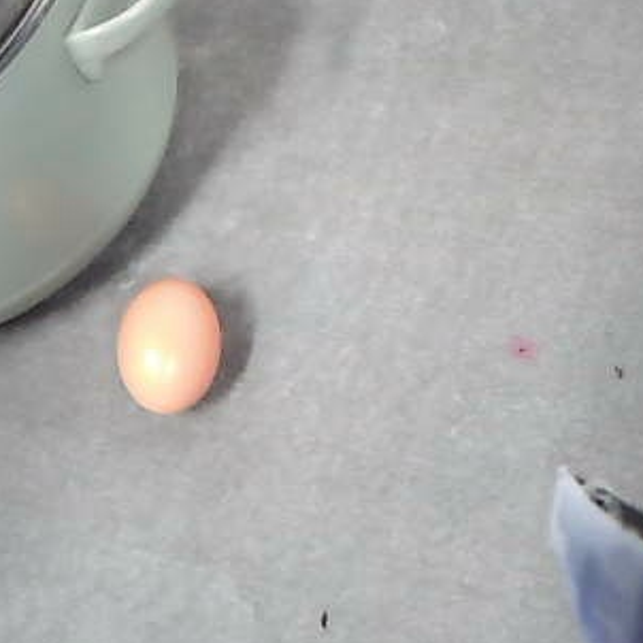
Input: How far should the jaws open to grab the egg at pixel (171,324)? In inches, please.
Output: Maybe 1.6 inches.
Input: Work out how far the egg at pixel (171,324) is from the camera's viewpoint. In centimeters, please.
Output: Around 38.5 centimeters.
